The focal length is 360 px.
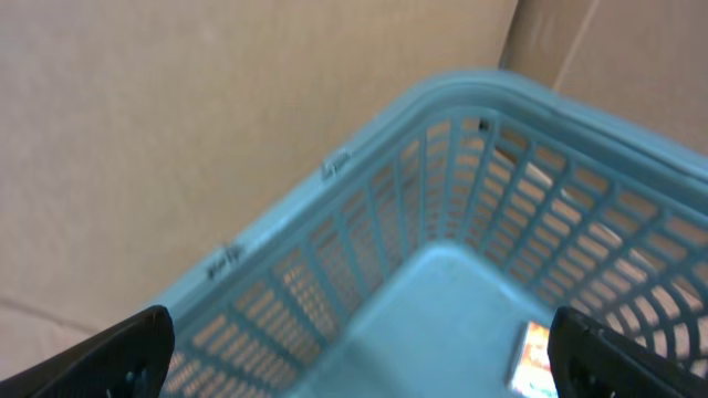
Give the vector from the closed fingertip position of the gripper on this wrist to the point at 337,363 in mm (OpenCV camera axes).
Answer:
(-19, 160, 329)

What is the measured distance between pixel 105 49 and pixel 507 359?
1.549 ft

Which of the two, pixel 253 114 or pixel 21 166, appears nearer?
pixel 21 166

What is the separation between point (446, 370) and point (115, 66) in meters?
0.424

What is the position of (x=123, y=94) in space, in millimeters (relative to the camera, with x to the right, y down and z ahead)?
(-161, -73, 247)

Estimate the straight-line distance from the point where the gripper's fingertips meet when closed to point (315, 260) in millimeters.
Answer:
216

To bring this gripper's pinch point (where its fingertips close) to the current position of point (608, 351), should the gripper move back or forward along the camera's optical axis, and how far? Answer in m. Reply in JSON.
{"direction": "back", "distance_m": 0.027}

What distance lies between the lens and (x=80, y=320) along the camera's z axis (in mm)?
336

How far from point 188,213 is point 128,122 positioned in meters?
0.112

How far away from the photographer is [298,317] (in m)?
0.340

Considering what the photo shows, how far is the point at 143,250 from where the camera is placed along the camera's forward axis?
1.103ft

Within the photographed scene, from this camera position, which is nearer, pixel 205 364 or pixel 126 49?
pixel 126 49

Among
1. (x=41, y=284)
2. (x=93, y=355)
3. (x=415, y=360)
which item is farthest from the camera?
(x=415, y=360)

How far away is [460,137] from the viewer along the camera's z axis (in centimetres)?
34.9

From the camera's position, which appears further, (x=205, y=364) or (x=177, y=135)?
(x=177, y=135)

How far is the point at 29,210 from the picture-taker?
25.1 cm

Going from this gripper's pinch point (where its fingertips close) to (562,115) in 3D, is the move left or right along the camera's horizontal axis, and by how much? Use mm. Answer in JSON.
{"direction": "right", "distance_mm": 163}

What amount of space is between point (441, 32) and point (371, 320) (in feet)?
1.190

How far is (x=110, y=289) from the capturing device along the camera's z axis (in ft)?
1.108

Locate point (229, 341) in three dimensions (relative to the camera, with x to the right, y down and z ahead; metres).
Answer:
(-0.097, 0.109, 0.276)

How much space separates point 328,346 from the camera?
1.386ft

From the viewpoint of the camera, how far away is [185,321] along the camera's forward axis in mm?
228

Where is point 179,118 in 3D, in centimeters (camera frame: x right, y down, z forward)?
(-14.0, -6.5, 28.6)

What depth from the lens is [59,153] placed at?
0.242m

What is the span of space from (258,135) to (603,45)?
421mm

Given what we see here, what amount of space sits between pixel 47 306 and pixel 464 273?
0.439 m

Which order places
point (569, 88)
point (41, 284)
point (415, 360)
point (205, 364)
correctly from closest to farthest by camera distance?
point (205, 364)
point (41, 284)
point (415, 360)
point (569, 88)
